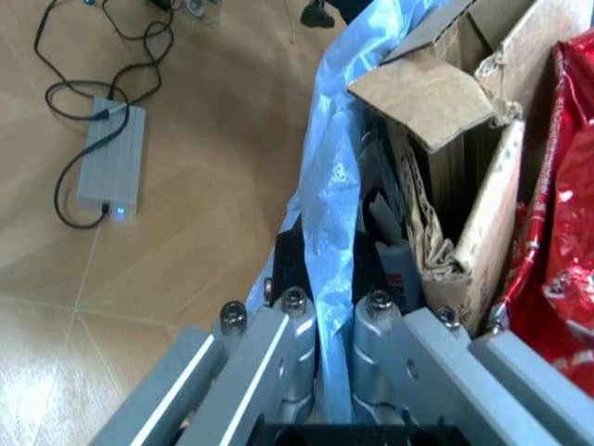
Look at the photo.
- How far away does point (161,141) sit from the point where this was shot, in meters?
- The depth is 0.906 meters.
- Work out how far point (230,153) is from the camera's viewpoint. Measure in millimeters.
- About 1001 millimeters from the camera.
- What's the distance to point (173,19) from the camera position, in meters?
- Point (173,19) sits about 1.091 meters away.
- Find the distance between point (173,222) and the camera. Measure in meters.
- Maybe 0.837 meters.
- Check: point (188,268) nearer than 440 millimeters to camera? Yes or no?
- No.
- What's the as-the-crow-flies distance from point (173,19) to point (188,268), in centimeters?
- The distance is about 72.4 centimeters.
